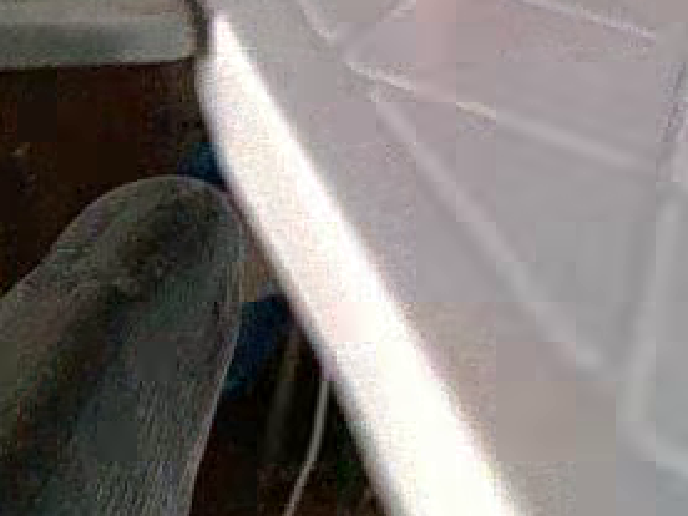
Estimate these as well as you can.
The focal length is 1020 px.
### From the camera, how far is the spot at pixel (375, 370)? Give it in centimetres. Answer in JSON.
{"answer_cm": 21.9}

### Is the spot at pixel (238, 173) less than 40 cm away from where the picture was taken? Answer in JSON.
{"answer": true}

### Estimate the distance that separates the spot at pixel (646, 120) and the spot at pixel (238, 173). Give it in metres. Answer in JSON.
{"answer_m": 0.123}

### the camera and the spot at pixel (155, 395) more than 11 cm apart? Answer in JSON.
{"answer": false}

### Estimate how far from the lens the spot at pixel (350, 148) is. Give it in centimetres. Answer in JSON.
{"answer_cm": 26.6}

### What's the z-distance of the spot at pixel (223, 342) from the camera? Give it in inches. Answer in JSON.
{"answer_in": 4.1}

